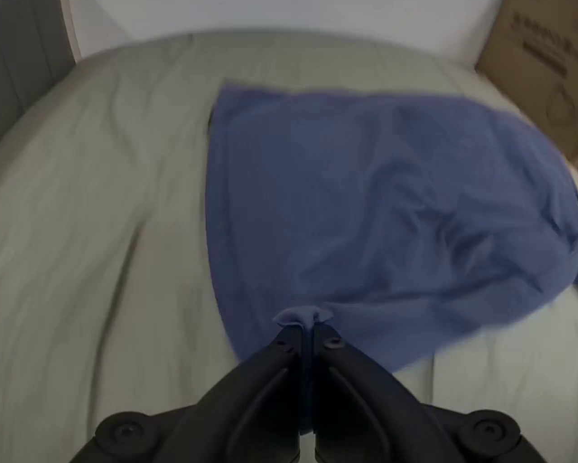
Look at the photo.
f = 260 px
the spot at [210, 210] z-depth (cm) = 20.6
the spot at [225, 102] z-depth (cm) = 28.8
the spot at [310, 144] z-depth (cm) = 25.1
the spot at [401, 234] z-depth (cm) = 21.1
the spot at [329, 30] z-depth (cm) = 60.3
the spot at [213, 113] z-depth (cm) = 27.9
